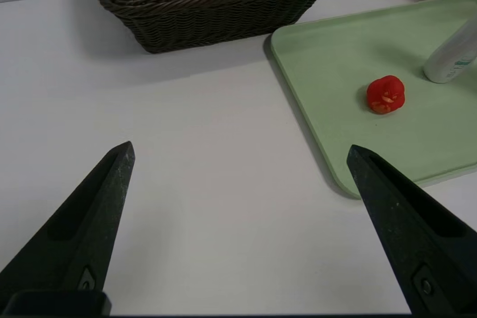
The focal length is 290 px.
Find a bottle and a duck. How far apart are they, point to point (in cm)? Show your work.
Bottle: pixel (464, 44), depth ~ 34.1 cm
Duck: pixel (385, 94), depth ~ 34.2 cm
Offset in the image plane ~ 11.2 cm
Depth offset = 34.2 - 34.1 = 0.1 cm
Straight-line distance = sqrt(offset in the image plane**2 + depth offset**2) = sqrt(11.2**2 + 0.1**2) = 11.2 cm
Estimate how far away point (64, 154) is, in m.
0.333
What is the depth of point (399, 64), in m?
0.406
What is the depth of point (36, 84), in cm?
37.6
